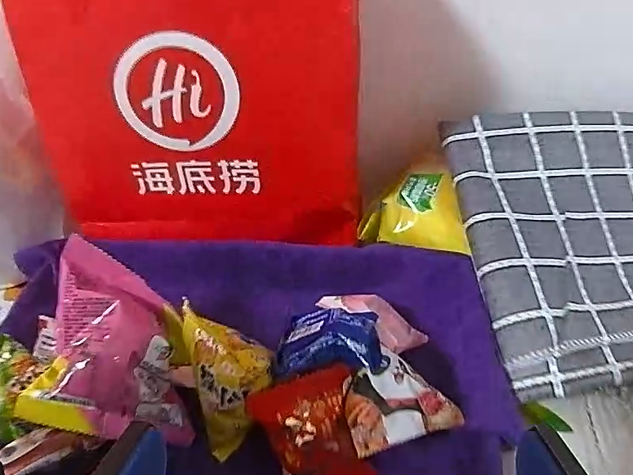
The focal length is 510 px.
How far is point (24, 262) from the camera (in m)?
0.35
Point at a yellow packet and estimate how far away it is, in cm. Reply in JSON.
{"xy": [234, 366], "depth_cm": 23.7}
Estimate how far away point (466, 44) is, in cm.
36.7
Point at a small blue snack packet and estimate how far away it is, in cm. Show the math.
Position in the image: (320, 337)
Opposite edges: (281, 344), (378, 338)
Apparent span = sqrt((378 - 281)^2 + (344 - 338)^2) = 97 px
Real span ≈ 5.2 cm
Depth = focal length * real span / apparent span = 510 * 5.2 / 97 = 27.3 cm
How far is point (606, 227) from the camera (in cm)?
35.0
